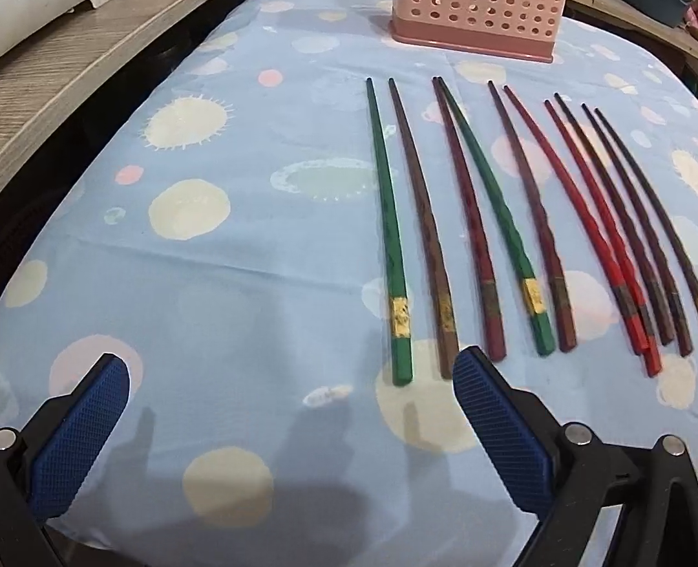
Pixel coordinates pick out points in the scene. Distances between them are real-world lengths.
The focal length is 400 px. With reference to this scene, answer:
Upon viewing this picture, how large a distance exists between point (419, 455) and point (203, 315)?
0.369 feet

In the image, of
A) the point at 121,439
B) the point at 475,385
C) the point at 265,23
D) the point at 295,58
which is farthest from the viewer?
the point at 265,23

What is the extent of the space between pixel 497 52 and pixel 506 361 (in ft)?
1.067

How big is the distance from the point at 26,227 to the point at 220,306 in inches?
18.46

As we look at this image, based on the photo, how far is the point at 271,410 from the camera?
15.3cm

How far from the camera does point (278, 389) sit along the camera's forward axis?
0.519ft

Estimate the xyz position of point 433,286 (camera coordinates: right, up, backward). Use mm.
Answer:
(41, -2, -189)

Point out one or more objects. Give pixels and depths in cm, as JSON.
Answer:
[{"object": "outermost green chopstick", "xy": [388, 231], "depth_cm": 20.5}]

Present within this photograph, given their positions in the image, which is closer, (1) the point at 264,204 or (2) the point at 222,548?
(2) the point at 222,548

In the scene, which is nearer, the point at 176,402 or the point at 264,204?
the point at 176,402

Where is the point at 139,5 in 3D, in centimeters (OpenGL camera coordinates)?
(-18.5, 25.3, -26.0)

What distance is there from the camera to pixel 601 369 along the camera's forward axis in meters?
0.167

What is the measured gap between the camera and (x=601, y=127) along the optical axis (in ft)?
0.920

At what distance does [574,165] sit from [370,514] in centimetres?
25.7

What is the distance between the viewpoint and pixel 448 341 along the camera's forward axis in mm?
172

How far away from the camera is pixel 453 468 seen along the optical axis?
0.144 metres

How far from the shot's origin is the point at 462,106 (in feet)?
0.910

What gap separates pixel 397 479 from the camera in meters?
0.141
